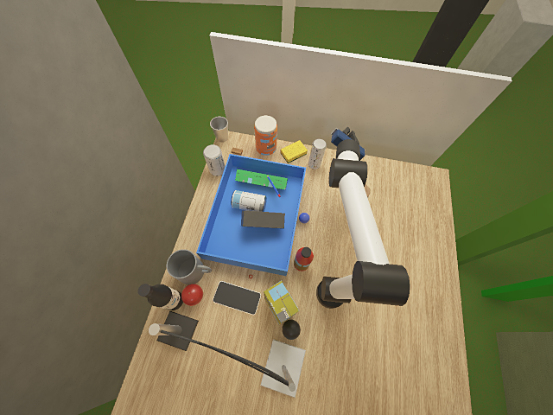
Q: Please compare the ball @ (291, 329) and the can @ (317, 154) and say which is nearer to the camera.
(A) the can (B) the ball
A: B
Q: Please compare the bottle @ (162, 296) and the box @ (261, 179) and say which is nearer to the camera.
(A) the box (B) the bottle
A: B
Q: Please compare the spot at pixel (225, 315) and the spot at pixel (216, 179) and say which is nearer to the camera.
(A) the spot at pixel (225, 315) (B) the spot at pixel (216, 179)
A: A
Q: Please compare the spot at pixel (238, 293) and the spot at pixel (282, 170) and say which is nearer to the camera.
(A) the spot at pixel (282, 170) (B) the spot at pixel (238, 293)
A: B
